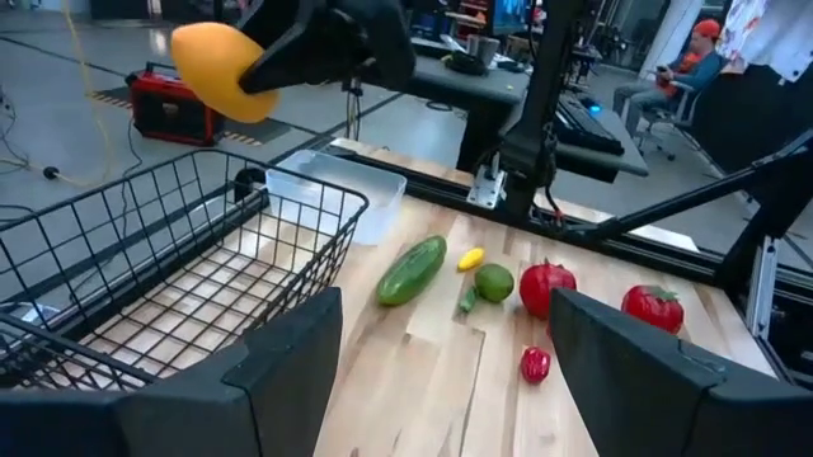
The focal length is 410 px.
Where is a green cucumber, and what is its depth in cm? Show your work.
Location: (410, 273)
Endpoints: (399, 258), (426, 285)
Apparent size = sqrt((426 - 399)**2 + (285 - 258)**2) = 38 px
True size ~ 4.7 cm
Distance from the camera = focal length * true size / apparent size = 410 * 4.7 / 38 = 50.7 cm
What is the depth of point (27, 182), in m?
2.108
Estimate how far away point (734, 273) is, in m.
0.652
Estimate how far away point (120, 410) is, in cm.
3.6
